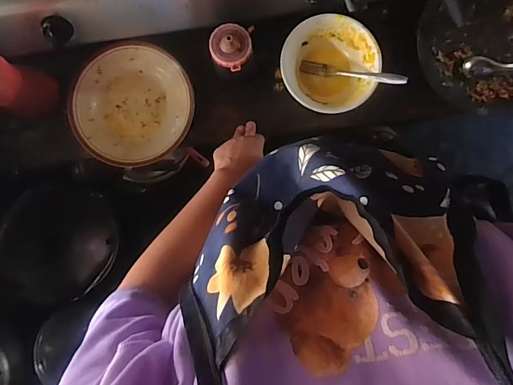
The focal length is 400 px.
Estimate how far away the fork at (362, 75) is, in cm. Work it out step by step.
Edges: (299, 66), (407, 82)
True size ~ 18.2 cm
Size in pixels = sqrt((407 - 299)**2 + (82 - 66)**2) = 109 px
Distance from the camera = focal length * true size / size in pixels = 400 * 18.2 / 109 = 66.8 cm
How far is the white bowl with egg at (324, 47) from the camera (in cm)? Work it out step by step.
Edges: (279, 63), (382, 63)
True size ~ 17.4 cm
Size in pixels = 382 - 279 = 103 px
Distance from the camera = focal length * true size / size in pixels = 400 * 17.4 / 103 = 67.6 cm
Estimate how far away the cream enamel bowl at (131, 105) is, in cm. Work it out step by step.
Edges: (67, 105), (194, 105)
True size ~ 22.3 cm
Size in pixels = 194 - 67 = 127 px
Distance from the camera = focal length * true size / size in pixels = 400 * 22.3 / 127 = 70.2 cm
